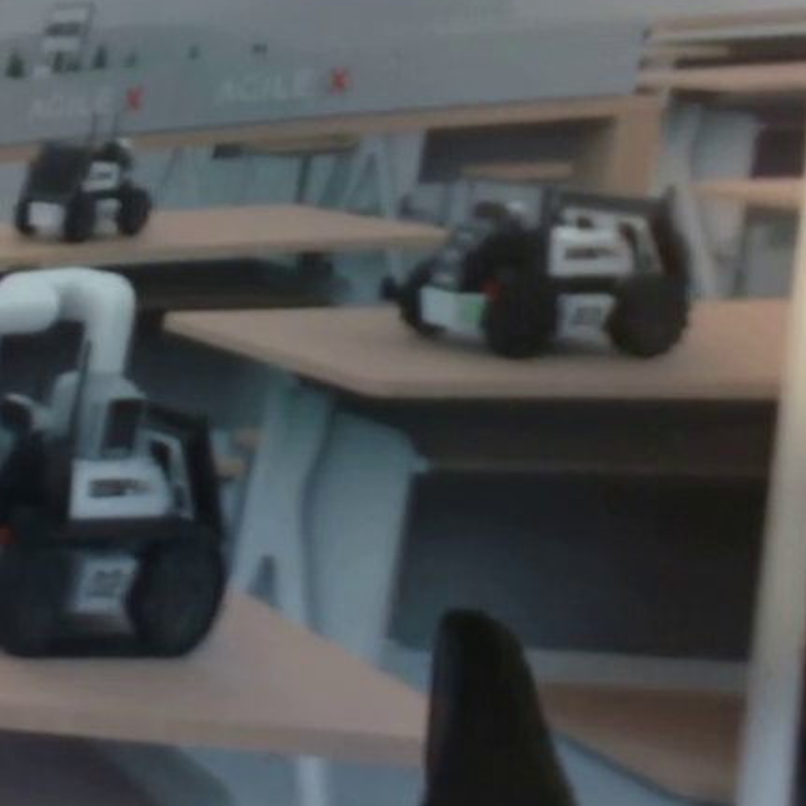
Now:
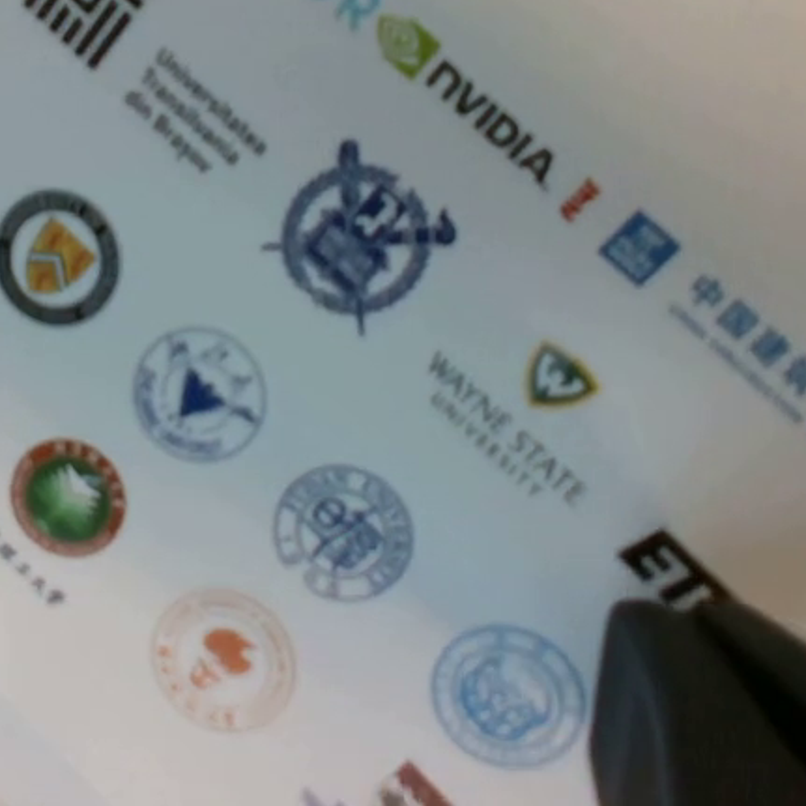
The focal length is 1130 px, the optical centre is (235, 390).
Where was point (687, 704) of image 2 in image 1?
on the gripper
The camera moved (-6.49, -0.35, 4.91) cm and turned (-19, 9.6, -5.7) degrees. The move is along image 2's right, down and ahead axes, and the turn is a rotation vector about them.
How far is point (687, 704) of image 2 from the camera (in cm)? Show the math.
Match in image 1: it moves with the camera, so can't triangulate
Estimated depth: about 9.4 cm
